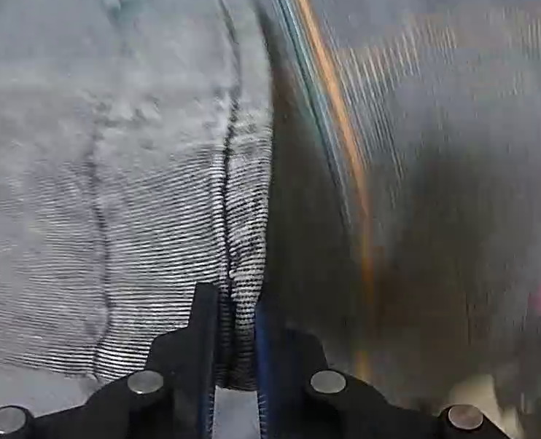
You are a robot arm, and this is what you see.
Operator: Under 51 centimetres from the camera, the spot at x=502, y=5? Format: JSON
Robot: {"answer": true}
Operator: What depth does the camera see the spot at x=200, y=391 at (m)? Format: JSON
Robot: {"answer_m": 0.083}
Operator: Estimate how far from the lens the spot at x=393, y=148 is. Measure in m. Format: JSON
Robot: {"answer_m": 0.205}
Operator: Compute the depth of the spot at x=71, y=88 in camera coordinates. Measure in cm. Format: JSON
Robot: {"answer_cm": 20.2}
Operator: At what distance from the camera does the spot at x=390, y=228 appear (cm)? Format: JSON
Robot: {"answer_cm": 19.5}
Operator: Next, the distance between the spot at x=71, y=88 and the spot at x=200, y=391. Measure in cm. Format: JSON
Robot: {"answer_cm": 17.7}
